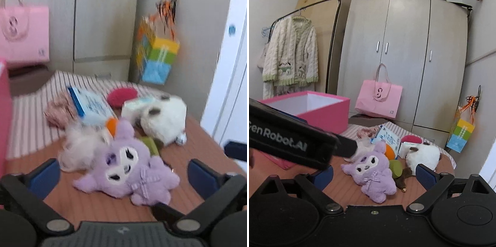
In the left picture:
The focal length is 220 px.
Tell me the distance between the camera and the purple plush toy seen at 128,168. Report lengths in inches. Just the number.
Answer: 10.2
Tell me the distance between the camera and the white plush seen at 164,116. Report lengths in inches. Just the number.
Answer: 13.6
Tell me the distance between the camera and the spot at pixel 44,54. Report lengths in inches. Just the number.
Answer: 34.6
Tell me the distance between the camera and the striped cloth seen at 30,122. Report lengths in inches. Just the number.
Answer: 14.9
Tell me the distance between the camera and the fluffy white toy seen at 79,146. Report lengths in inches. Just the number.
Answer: 11.4
